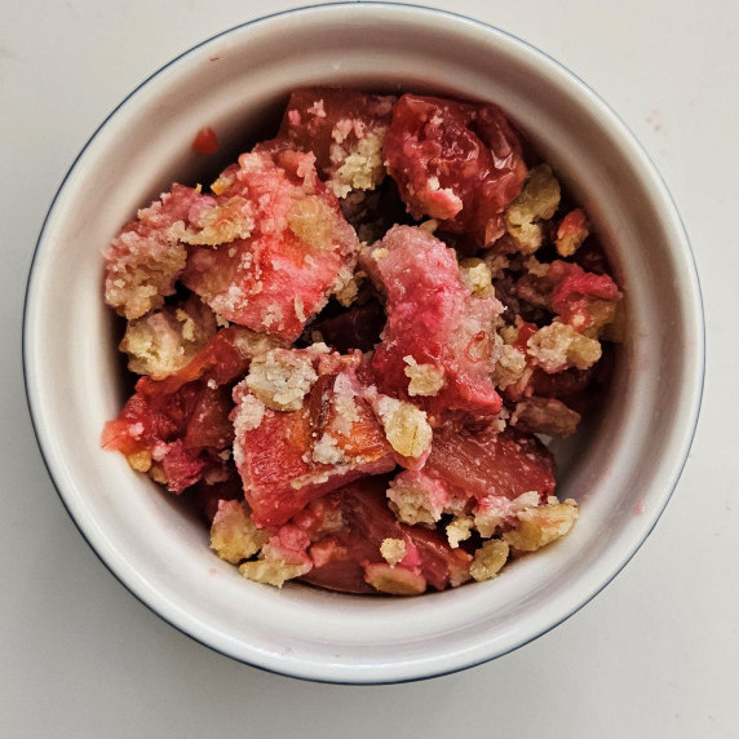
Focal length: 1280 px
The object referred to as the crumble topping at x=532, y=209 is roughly 0.012 m long.
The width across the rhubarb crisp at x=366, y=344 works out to 0.070 m.
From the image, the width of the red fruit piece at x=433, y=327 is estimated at 0.017 m.
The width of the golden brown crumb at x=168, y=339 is 0.009 m.
